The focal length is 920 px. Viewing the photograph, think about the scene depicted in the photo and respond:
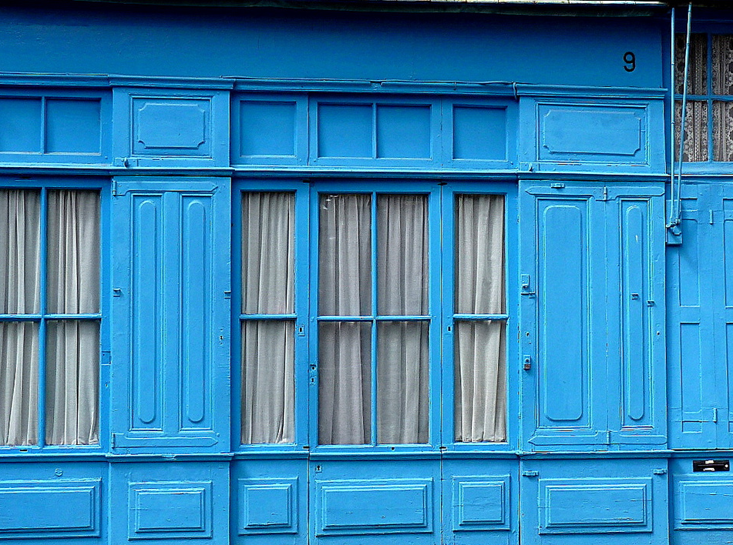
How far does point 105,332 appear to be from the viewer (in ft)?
19.5

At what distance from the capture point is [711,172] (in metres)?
6.22

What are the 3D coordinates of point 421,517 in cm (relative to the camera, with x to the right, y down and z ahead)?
(36, 160, 603)

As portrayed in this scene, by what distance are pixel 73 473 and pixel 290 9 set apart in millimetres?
3284

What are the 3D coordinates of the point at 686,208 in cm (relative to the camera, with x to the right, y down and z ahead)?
(217, -43, 622)

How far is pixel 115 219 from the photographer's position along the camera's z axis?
589cm

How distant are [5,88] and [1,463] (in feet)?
7.81

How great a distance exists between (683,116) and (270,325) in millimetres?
3093

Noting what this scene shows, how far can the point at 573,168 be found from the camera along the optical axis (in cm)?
612

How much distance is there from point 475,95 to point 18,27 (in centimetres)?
296

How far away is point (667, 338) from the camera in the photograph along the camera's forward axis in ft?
20.3

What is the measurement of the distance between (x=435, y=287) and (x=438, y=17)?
179cm

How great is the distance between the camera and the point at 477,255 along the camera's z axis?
6.22 metres

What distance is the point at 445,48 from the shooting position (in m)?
6.09

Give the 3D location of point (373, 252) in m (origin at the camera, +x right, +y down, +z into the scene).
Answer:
(0.05, -0.13, 6.12)

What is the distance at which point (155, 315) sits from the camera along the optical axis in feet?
19.4

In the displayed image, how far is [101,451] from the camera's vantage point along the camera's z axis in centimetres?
589

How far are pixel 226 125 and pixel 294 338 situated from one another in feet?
4.76
